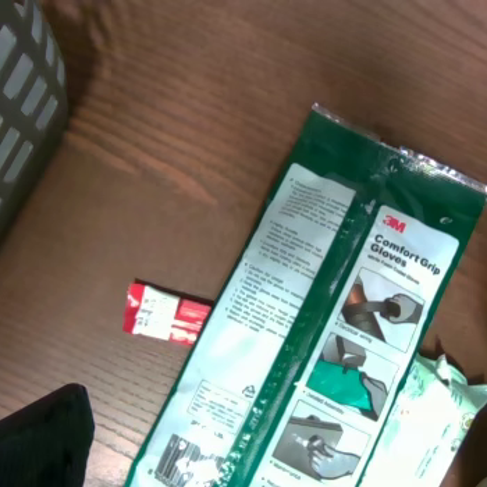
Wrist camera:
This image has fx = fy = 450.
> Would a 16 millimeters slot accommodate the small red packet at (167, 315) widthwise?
No
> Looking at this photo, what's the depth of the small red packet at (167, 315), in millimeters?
304
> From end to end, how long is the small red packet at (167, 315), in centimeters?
5.3
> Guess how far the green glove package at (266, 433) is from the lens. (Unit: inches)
11.2
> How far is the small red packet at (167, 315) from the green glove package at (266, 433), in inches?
4.0
